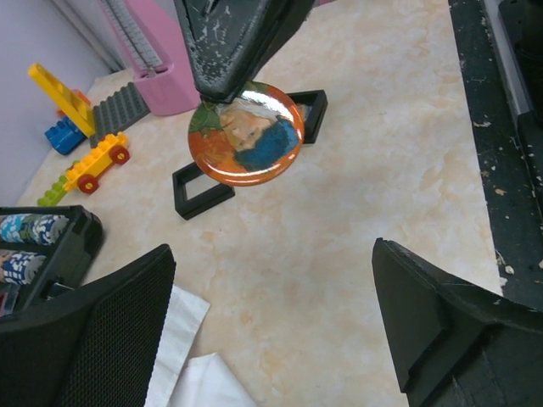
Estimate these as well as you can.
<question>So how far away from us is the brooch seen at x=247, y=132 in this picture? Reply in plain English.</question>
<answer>Somewhere near 13.4cm.</answer>
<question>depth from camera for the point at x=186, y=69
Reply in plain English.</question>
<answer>Approximately 56.0cm.</answer>
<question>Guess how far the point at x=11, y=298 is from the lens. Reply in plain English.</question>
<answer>The depth is 39.6cm.</answer>
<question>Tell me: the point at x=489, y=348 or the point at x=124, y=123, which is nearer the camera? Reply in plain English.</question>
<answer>Going with the point at x=489, y=348.</answer>
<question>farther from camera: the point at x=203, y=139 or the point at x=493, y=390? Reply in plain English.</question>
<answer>The point at x=203, y=139.</answer>
